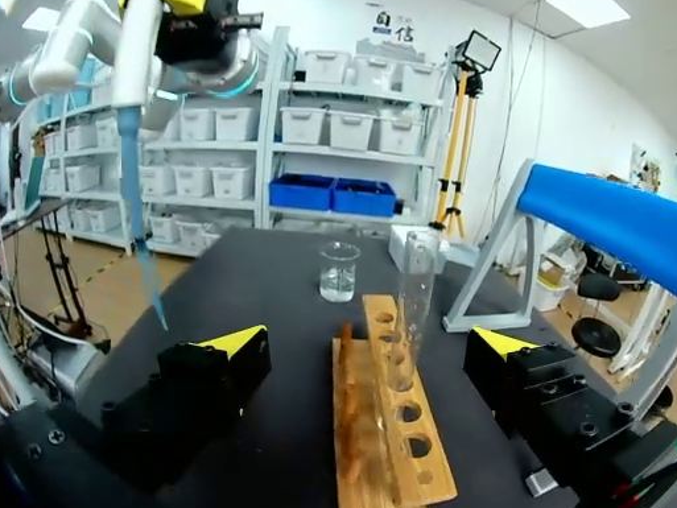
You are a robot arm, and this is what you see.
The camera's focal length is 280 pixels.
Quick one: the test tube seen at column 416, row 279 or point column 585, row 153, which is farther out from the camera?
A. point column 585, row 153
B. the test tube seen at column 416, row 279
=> A
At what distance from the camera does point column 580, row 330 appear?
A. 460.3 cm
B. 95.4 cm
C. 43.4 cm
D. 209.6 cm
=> B
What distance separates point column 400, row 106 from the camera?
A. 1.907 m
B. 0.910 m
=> A
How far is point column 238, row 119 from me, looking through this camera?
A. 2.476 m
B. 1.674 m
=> B
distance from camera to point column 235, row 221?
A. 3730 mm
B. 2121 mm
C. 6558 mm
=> B
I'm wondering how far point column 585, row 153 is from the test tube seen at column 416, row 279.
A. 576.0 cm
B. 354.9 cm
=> B
